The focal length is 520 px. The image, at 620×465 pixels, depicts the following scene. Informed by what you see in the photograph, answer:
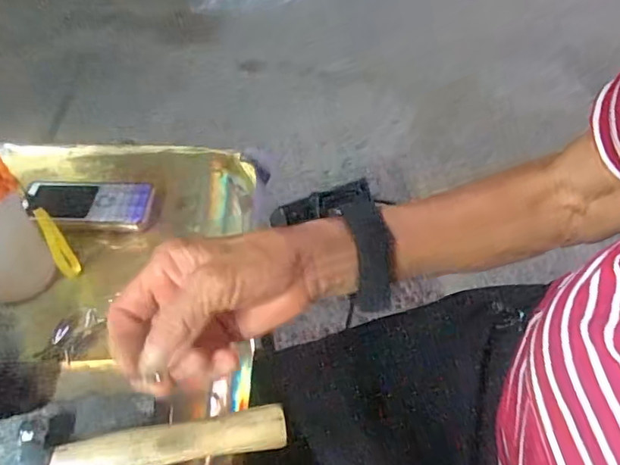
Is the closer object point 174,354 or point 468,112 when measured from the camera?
point 174,354

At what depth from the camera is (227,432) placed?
291 millimetres

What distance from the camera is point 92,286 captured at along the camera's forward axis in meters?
0.46

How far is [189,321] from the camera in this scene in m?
0.26

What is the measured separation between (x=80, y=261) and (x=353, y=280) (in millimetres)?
276

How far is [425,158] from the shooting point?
4.538ft

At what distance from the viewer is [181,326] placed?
25.6 centimetres

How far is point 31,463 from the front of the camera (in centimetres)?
27.9

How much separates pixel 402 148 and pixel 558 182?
1.07 meters

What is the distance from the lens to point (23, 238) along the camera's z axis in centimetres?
41.3

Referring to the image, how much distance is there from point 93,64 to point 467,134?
1.12 metres

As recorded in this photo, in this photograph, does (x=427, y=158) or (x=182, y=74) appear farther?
(x=182, y=74)

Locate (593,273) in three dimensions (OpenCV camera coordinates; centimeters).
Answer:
(14.9, 2.1, 27.2)

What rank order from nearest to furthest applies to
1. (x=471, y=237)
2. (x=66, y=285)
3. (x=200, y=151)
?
(x=471, y=237)
(x=66, y=285)
(x=200, y=151)

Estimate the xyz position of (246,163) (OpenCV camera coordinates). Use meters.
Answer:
(-0.068, -0.074, 0.558)

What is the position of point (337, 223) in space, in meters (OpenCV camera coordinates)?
(0.016, -0.006, 0.303)

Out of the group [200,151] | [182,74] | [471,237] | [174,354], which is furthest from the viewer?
[182,74]

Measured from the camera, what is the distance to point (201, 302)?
255 mm

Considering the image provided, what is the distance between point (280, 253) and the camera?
0.892 ft

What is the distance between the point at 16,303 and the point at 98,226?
0.308ft

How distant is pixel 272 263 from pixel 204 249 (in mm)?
38

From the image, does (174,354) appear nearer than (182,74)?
Yes

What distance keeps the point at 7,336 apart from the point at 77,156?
0.703 ft
